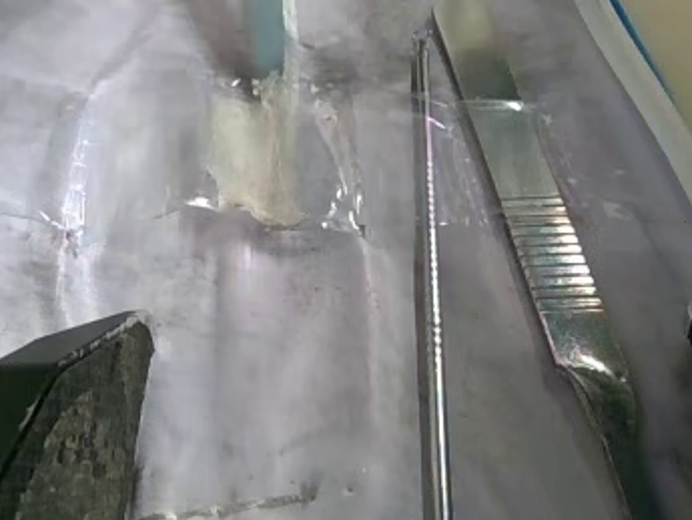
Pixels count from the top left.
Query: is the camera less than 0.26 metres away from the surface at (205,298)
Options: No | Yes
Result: Yes
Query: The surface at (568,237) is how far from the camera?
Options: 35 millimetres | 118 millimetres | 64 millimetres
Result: 118 millimetres
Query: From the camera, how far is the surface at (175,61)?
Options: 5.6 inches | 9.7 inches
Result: 5.6 inches
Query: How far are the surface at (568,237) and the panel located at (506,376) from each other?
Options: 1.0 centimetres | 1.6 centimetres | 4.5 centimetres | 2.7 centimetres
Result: 2.7 centimetres
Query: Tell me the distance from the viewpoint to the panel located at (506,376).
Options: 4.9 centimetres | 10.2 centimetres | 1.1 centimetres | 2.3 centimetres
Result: 10.2 centimetres
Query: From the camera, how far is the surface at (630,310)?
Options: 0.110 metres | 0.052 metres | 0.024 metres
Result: 0.110 metres
